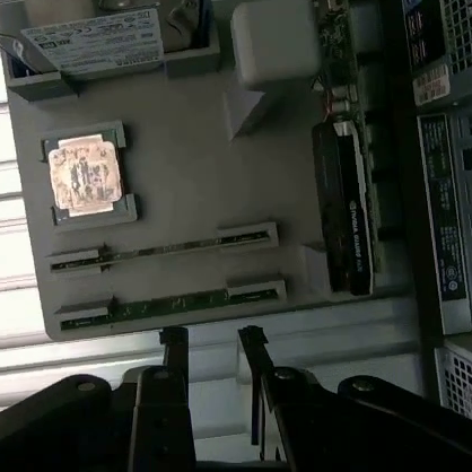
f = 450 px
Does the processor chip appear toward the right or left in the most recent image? left
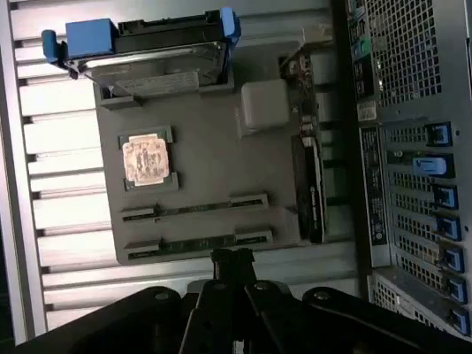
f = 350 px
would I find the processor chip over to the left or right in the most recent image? left
